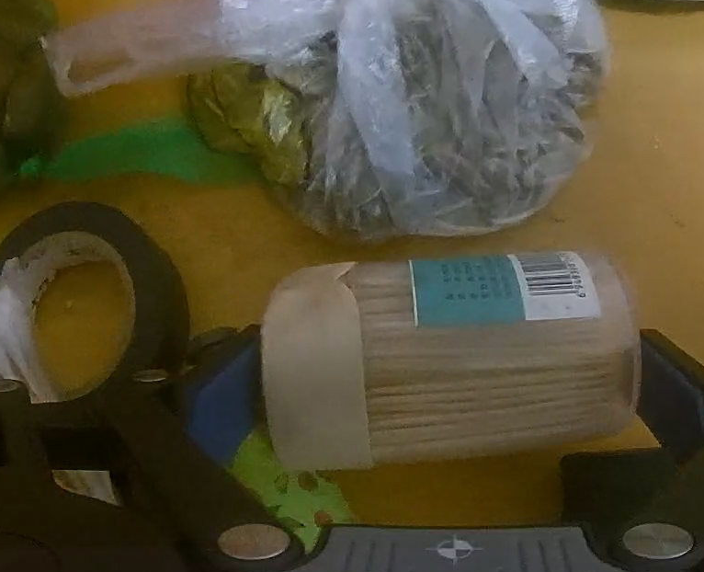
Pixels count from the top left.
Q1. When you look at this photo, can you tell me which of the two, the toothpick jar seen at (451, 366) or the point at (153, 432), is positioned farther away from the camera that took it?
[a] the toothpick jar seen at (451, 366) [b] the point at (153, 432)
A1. [a] the toothpick jar seen at (451, 366)

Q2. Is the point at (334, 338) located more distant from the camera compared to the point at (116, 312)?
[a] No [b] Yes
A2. [a] No

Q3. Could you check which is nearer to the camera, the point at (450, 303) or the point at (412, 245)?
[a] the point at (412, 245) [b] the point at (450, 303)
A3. [b] the point at (450, 303)

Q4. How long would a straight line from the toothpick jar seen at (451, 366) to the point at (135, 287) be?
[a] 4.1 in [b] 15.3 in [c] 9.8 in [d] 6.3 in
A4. [a] 4.1 in

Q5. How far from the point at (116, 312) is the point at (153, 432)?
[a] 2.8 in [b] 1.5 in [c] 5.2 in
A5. [c] 5.2 in

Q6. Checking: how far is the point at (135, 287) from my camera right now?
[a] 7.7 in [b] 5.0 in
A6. [a] 7.7 in

